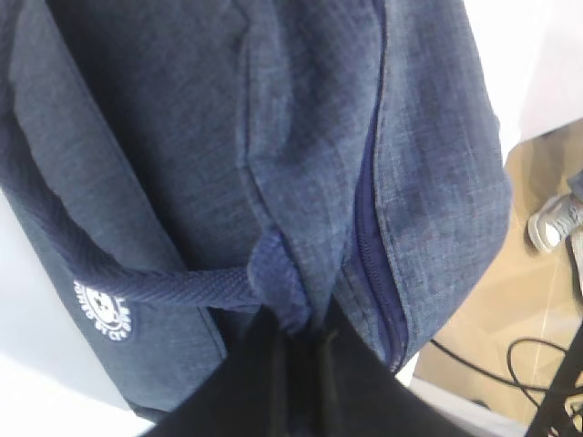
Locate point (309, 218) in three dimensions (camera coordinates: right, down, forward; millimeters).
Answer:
(4, 3, 94)

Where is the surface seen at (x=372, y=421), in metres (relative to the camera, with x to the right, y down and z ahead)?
(0.011, 0.031, 0.063)

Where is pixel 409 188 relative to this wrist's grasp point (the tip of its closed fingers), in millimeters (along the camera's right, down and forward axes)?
(30, -36, 4)

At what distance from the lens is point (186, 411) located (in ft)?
0.220

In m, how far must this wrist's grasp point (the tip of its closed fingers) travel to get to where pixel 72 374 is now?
0.151

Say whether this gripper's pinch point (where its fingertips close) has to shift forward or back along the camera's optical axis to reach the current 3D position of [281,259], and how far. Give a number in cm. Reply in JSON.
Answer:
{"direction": "back", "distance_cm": 3.0}

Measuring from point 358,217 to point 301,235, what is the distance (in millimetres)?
26

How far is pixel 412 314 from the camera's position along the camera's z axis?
118 mm

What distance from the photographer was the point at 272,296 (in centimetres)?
9.1

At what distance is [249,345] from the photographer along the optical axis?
3.46 inches

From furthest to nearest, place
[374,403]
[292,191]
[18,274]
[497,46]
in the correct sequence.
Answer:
[497,46] > [18,274] > [292,191] > [374,403]

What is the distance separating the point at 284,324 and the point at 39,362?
0.171 m

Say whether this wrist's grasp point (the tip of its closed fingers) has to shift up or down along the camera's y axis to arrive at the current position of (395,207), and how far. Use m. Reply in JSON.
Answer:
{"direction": "up", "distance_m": 0.031}

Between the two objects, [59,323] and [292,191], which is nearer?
[292,191]

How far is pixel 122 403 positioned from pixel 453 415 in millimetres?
479

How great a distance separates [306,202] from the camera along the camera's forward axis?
3.72 inches

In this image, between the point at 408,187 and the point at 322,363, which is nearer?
the point at 322,363

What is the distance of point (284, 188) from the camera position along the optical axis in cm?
9.5

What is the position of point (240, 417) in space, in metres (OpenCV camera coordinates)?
(-0.007, 0.031, 0.065)

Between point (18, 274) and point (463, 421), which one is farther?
point (463, 421)

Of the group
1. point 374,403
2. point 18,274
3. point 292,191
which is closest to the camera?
point 374,403

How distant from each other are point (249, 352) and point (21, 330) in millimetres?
174

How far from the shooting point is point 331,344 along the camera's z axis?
0.088 m

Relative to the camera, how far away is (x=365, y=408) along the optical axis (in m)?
0.067

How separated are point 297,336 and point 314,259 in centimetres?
1.6

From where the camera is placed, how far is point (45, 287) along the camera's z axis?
0.218 metres
